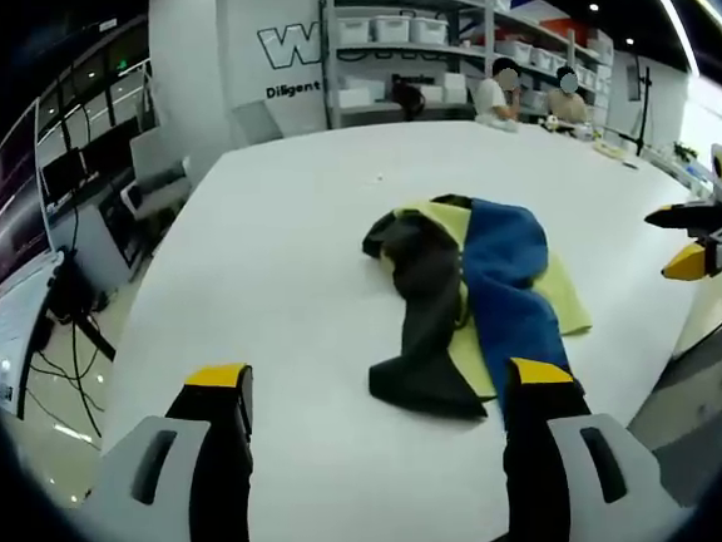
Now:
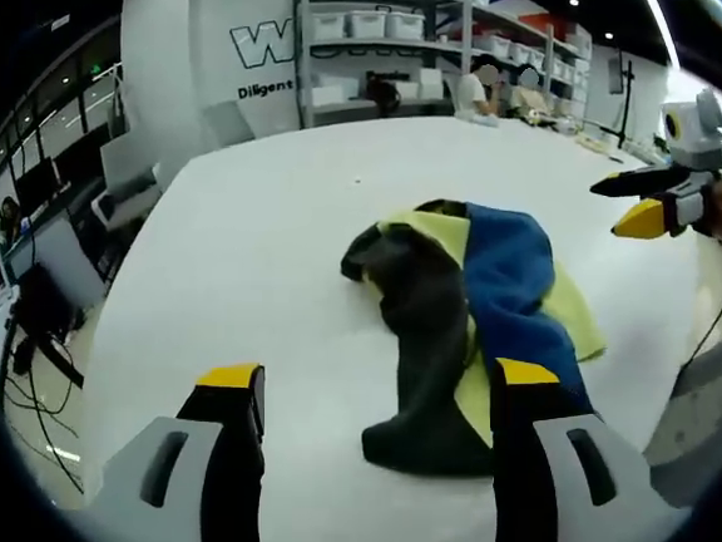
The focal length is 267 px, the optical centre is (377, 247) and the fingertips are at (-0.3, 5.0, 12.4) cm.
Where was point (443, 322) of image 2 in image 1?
[441, 287]
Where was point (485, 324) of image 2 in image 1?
[477, 293]
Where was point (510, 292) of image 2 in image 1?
[502, 269]
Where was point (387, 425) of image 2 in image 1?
[390, 365]
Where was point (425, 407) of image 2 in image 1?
[422, 353]
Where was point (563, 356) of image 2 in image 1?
[546, 328]
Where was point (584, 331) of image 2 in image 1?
[570, 310]
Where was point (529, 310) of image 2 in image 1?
[518, 286]
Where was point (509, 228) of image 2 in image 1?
[505, 218]
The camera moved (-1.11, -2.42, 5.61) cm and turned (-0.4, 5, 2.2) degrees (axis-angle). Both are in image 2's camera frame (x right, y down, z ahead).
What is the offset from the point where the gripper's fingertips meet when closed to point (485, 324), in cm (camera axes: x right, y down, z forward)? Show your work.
In image 1: (477, 293)
Lens distortion: too large to triangulate
Depth: about 19.3 cm
Right of the camera: about 8.6 cm
Down from the camera: about 6.1 cm
Offset = (right, down, depth) - fingertips = (8.6, 6.1, 19.3) - (-0.3, 5.0, 12.4) = (8.9, 1.1, 6.9) cm
Between the fingers? no
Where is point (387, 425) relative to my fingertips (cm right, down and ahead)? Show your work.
In image 1: (390, 365)
Lens distortion: too large to triangulate
Depth: about 14.6 cm
Right of the camera: about 0.7 cm
Down from the camera: about 11.7 cm
Offset = (right, down, depth) - fingertips = (0.7, 11.7, 14.6) - (-0.3, 5.0, 12.4) = (1.0, 6.7, 2.2) cm
Between the fingers? no
